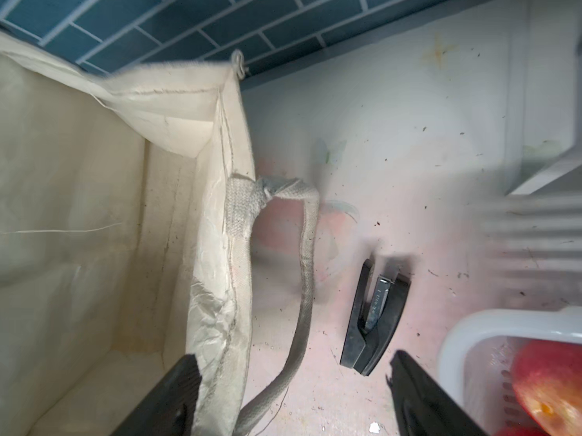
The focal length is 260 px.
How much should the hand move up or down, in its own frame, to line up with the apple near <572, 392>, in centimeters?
down: 7.9
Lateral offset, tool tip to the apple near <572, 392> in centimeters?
right: 17.8
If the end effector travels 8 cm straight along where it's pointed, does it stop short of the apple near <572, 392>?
no
